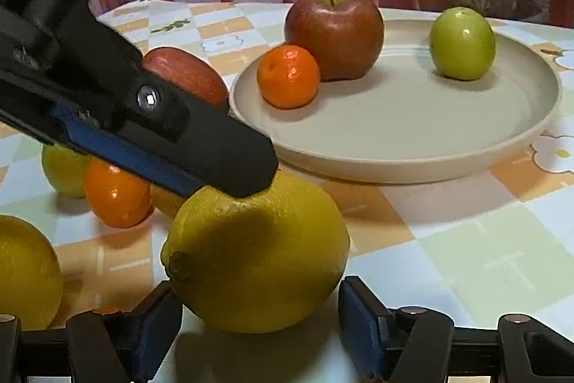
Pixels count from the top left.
The real-world distance between the red apple at pixel (334, 34) and the yellow lemon at pixel (260, 252) is approximately 20 cm.
The real-world distance between the green fruit at pixel (463, 44) and the mandarin at pixel (289, 75) is approximately 11 cm.
A grasp on the mandarin requires a jaw opening of about 4 cm.
Side to side, the width of the yellow lemon is about 5 cm.
Given the red apple and the yellow lemon, the farther one from the lens is the red apple.
